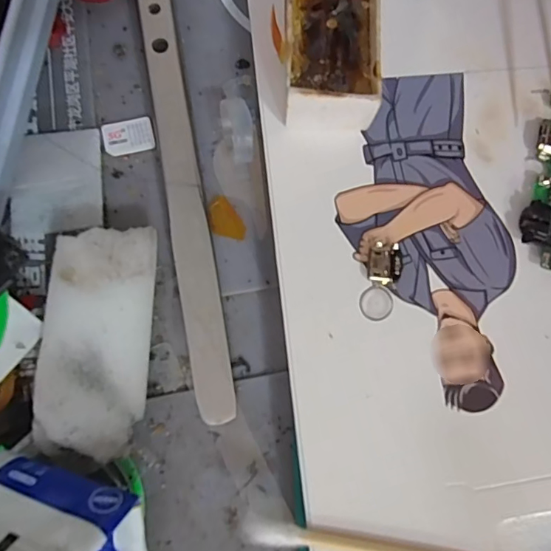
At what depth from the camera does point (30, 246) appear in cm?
11.9

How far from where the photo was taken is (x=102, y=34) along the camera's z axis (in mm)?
128

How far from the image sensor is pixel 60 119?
0.12 m

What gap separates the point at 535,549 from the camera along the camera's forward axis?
3.95 inches

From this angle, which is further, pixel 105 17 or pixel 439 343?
pixel 105 17

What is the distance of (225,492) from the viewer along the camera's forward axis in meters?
0.11

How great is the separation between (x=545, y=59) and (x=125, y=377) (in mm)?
131

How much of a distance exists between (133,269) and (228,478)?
0.05 m

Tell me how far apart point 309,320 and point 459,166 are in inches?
2.11

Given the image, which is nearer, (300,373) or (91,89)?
(300,373)

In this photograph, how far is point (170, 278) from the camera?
12.0cm

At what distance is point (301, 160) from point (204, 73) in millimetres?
41

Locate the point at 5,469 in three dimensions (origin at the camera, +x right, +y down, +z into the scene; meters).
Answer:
(-0.047, 0.034, 0.094)

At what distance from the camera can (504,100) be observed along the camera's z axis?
0.11 metres

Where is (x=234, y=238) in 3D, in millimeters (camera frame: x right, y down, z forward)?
(-10, -10, 121)

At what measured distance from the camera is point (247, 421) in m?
0.12

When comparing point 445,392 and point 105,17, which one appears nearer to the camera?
point 445,392

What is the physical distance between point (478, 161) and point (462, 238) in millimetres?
21

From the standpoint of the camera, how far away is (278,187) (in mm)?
111

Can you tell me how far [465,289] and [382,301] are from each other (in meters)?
0.02

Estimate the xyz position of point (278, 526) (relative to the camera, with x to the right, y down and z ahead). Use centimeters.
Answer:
(0.1, 4.8, 9.9)
